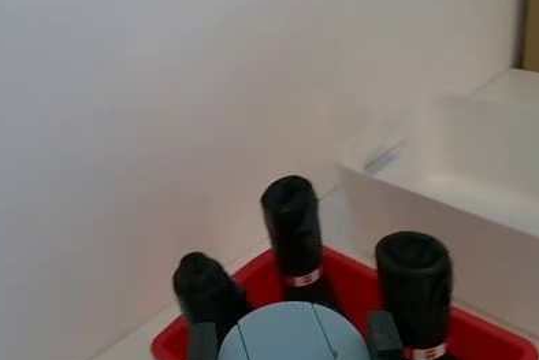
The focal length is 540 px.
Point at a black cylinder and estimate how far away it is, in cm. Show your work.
Position in the image: (211, 296)
Endpoints: (185, 317), (226, 274)
Span in pixels = √((226 - 185)² + (317 - 274)²) = 59 px
True span ≈ 3.9 cm
Distance from the camera = focal length · true span / span in pixels = 540 · 3.9 / 59 = 35.7 cm
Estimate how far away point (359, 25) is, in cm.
65.3
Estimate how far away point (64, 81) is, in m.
0.431
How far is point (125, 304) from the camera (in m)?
0.533
